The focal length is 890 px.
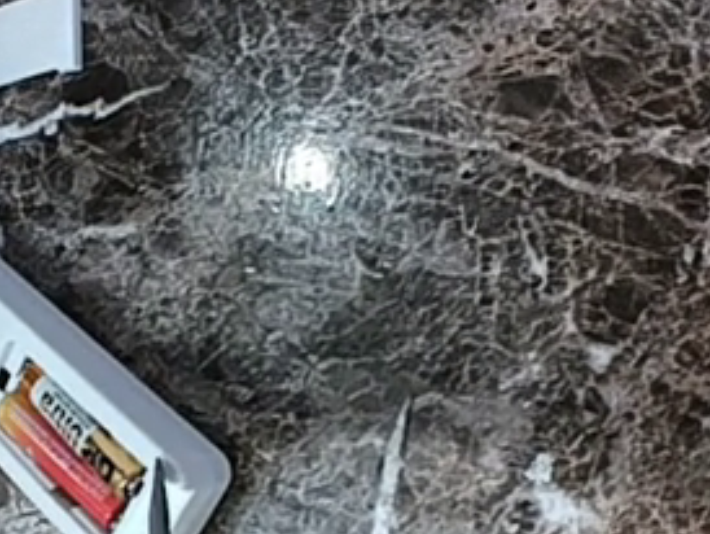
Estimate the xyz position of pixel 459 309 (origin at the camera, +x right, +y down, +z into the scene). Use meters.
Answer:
(0.021, 0.008, 0.179)

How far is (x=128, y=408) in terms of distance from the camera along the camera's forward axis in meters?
0.188

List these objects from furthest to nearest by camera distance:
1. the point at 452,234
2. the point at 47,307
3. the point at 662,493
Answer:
the point at 47,307 → the point at 452,234 → the point at 662,493

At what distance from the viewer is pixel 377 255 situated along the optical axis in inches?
7.36

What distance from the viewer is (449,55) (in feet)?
0.600

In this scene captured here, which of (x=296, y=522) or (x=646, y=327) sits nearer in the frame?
(x=646, y=327)

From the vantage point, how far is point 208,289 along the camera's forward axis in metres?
0.203

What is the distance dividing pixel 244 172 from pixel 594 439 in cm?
9.6

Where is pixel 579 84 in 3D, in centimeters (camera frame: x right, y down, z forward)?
(4.5, -3.6, 17.2)

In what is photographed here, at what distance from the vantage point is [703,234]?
0.161 metres

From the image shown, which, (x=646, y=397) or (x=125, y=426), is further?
(x=125, y=426)

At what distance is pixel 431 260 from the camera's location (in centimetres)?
18.2

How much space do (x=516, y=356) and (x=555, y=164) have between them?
0.038 m

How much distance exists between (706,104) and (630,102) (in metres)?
0.015

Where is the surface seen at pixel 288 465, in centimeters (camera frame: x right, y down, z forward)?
(-1.4, 4.4, 19.3)

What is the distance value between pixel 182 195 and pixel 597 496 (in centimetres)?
11.5

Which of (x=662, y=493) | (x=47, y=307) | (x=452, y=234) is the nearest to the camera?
(x=662, y=493)

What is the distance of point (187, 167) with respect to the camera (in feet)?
0.678

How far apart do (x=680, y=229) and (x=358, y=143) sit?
6.9 cm

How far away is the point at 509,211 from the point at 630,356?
3.7cm

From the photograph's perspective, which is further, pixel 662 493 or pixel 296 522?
pixel 296 522

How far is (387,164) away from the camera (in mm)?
187

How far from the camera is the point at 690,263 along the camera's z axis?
0.530 feet
